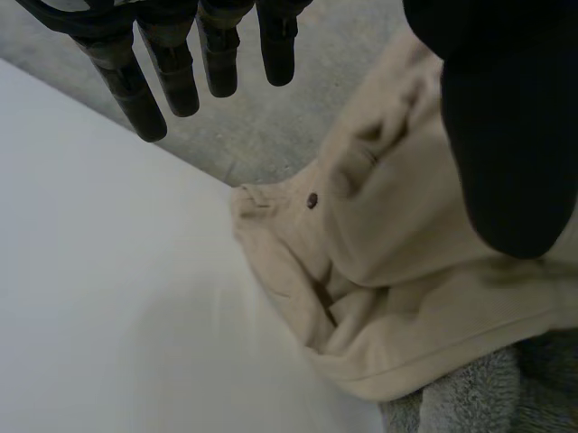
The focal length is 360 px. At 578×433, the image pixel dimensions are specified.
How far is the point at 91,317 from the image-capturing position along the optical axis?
28.1 cm

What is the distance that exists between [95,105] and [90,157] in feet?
0.33

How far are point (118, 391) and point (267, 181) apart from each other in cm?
34.3

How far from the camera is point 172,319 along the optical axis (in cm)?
32.0

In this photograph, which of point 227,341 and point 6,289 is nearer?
point 6,289

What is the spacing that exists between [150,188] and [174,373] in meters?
0.23

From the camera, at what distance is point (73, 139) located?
1.343ft

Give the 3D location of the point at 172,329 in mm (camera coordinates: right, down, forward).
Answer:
(-103, 98, 313)

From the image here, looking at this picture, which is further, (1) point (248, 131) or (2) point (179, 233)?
(1) point (248, 131)

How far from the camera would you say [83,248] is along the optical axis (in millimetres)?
319

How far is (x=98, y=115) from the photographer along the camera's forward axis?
0.46 m

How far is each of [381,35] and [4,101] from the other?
1.516 ft

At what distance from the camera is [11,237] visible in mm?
290

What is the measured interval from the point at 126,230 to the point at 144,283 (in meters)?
0.07

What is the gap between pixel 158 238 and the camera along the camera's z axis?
1.243 ft

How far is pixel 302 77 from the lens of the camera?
1.588 ft

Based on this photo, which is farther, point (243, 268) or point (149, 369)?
point (243, 268)

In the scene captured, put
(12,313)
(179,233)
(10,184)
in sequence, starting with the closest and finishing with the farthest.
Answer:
1. (12,313)
2. (10,184)
3. (179,233)

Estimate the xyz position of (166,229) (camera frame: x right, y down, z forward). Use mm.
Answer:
(-137, 11, 394)

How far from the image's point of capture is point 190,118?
1.595 feet

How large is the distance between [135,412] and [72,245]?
0.16m

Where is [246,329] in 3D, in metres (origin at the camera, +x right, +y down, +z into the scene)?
(-0.044, 0.111, 0.355)

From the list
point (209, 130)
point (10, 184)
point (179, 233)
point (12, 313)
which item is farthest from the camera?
point (209, 130)
